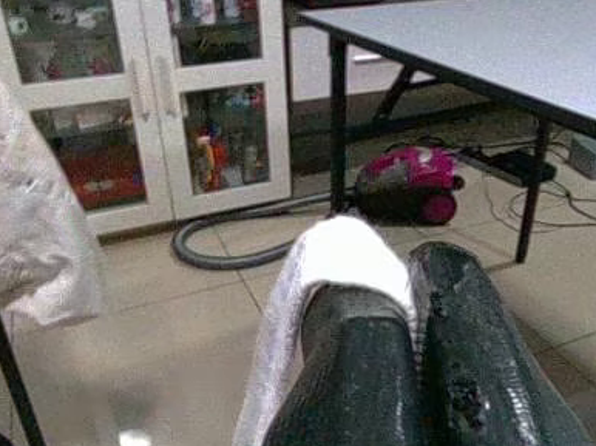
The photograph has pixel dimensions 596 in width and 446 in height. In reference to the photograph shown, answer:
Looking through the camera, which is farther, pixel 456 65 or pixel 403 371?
pixel 456 65

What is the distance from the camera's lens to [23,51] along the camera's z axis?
4.673 ft

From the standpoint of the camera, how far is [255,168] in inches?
67.44

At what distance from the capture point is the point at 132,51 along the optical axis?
147.0cm

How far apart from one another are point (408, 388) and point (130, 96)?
1534 mm

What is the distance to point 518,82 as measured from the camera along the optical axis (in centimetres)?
71.5

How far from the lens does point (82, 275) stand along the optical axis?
80.2cm

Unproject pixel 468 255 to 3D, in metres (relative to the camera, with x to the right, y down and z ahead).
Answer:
(0.026, 0.005, 0.093)

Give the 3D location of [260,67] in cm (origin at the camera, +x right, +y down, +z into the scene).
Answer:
(-9.3, -38.8, 158.3)

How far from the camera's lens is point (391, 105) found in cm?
115.0

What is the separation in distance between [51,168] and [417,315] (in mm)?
741

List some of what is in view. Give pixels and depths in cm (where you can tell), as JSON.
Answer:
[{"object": "pale cloth", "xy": [323, 269], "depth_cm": 9.0}, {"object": "magenta vacuum cleaner", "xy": [402, 181]}, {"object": "white glass-door cabinet", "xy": [122, 45]}]

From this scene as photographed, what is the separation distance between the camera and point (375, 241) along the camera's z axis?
3.81 inches

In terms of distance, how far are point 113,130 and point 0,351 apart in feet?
2.52

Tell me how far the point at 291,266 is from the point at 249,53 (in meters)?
1.55

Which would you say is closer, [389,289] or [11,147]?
[389,289]

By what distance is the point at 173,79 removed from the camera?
5.010 feet

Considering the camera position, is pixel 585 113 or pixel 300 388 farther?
pixel 585 113
